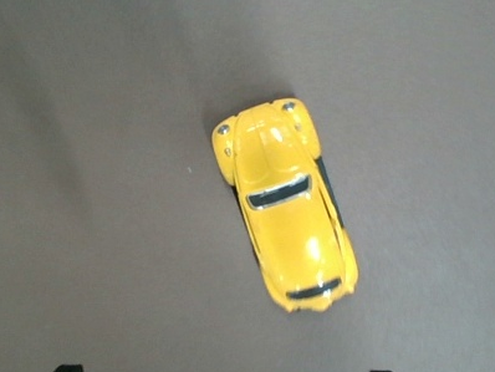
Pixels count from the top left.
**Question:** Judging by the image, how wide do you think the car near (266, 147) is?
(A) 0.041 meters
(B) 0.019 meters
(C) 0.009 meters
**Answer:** A

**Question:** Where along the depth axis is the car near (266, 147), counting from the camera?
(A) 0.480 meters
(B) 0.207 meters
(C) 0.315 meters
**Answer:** B

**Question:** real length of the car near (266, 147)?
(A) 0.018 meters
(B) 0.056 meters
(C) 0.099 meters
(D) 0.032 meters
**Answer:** C

